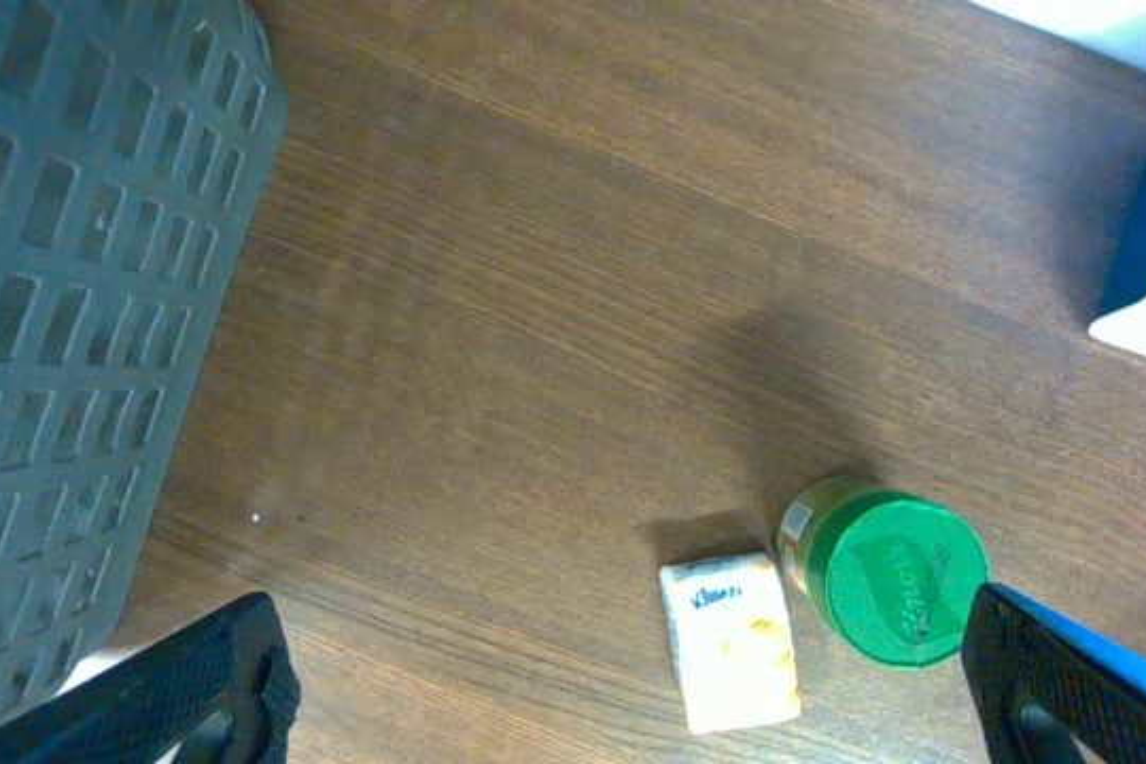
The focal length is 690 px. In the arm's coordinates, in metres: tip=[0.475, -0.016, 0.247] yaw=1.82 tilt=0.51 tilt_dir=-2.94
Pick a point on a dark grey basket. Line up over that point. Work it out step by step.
Dark grey basket: pixel (115, 96)
Spot straight below the gripper: (613, 478)
Gap right in the picture ≈ -0.161 m
Gap up in the picture ≈ 0.131 m
Picture right, in the arm's axes = (cos(yaw), sin(yaw)) = (cos(1.82), sin(1.82)) = (-0.247, 0.969)
Picture up, in the arm's axes = (-sin(yaw), cos(yaw)) = (-0.969, -0.247)
Move = gap right * picture right + gap up * picture up = -0.161 * (-0.247, 0.969) + 0.131 * (-0.969, -0.247) = (-0.087, -0.188) m
Target = tip + move = (0.475, -0.016) + (-0.087, -0.188) = (0.388, -0.204) m
Length of the move = sqrt((-0.087)^2 + (-0.188)^2) = 0.207 m
Lined up before moving (within 0.02 m)? 0.207 >= 0.02, so no
